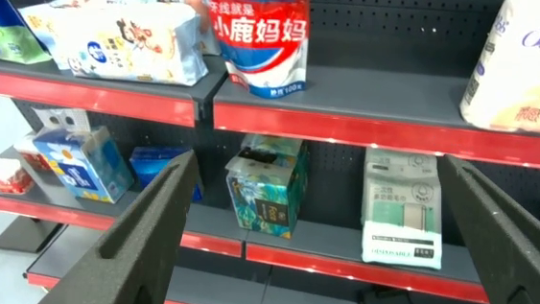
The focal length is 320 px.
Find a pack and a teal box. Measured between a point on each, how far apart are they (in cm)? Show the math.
Pack: pixel (262, 27), depth ≈ 41.9 cm
Teal box: pixel (87, 163), depth ≈ 70.9 cm
Difference across the image ≈ 46.0 cm
Depth difference = 70.9 − 41.9 = 29.0 cm
Straight-line distance = √(difference across the image² + depth difference²) = √(46.0² + 29.0²) = 54.4 cm
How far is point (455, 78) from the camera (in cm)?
52.5
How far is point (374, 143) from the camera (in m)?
0.455
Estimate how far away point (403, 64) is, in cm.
55.7
